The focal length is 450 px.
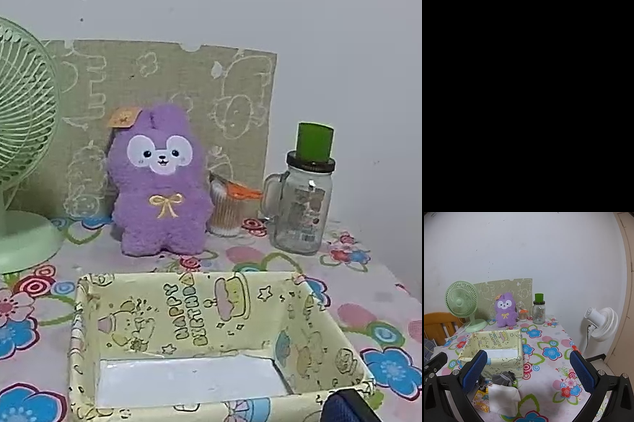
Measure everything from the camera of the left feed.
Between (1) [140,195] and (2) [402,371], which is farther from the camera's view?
(1) [140,195]

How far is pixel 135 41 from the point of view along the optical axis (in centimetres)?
62.7

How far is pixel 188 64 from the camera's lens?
2.156 feet

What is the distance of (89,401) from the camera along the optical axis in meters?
0.228

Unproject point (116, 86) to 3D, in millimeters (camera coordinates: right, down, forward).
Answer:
(-137, -191, 645)

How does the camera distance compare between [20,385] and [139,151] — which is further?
[139,151]

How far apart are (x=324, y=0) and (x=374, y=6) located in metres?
0.099

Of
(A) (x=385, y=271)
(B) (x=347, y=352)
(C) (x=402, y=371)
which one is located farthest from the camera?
(A) (x=385, y=271)

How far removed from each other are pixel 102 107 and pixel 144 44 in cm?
11.6

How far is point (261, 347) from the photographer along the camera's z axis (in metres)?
0.406

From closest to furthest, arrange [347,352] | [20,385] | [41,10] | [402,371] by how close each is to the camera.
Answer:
[347,352], [20,385], [402,371], [41,10]

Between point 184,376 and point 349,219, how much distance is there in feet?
1.800

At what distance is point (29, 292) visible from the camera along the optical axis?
482 millimetres

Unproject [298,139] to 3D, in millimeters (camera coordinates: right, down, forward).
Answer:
(126, -102, 619)

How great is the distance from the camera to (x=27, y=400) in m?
0.329

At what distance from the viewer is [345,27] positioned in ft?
2.253

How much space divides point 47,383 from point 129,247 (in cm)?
26.4

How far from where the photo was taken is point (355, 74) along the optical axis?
722 millimetres

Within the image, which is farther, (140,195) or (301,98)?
(301,98)

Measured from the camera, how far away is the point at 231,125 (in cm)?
70.9

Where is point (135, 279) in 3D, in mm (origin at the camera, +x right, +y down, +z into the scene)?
(-61, 56, 356)

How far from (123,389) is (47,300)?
17.6cm

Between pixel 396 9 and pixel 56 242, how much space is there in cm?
69.7
